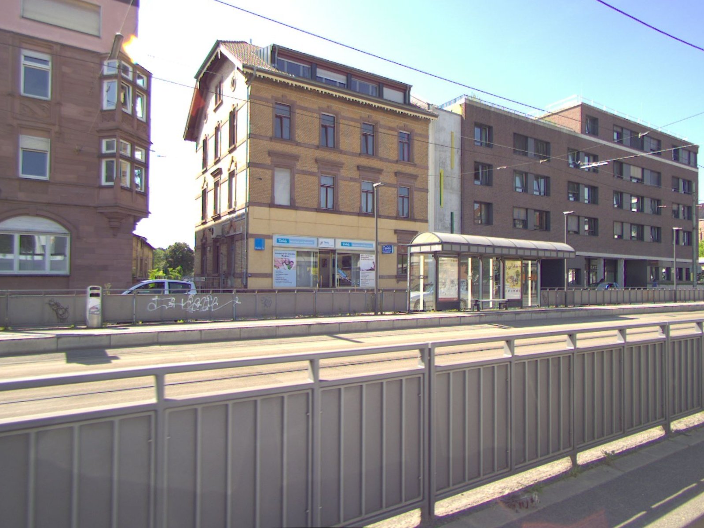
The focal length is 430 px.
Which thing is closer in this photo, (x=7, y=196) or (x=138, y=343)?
(x=138, y=343)

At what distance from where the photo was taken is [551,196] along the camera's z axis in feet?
128

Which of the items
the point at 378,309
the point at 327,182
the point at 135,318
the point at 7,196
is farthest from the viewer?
the point at 327,182

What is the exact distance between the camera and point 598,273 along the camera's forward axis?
144 ft

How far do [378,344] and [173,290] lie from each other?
26.7ft

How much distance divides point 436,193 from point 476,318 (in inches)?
680

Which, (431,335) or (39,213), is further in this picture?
(39,213)

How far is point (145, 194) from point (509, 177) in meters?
27.5

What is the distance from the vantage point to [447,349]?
970cm

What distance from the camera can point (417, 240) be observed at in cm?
1660

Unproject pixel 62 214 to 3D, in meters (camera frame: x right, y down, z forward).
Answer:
(-12.98, -2.11, 18.70)

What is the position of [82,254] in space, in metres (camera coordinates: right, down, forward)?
(-12.29, -0.40, 19.11)

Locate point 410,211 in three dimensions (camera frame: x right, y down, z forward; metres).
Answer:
(4.01, -3.49, 30.23)

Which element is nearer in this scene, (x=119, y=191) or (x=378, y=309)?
(x=378, y=309)

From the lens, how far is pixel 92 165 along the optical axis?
19.4 meters

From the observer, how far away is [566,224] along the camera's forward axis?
134 ft

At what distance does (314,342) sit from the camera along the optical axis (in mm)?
10285

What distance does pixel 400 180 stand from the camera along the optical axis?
2982 cm

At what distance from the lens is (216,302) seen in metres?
12.9

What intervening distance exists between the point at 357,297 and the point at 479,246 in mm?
5105

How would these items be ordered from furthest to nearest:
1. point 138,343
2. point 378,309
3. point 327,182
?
point 327,182
point 378,309
point 138,343

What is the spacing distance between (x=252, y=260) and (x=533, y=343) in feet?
54.3

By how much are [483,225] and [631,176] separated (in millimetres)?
24513
